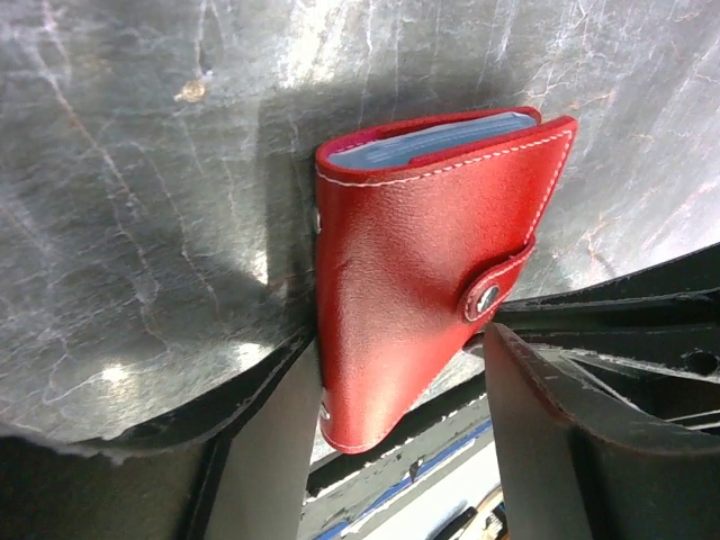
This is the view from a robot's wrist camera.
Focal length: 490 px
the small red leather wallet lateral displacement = right: 8 mm
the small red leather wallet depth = 110 mm
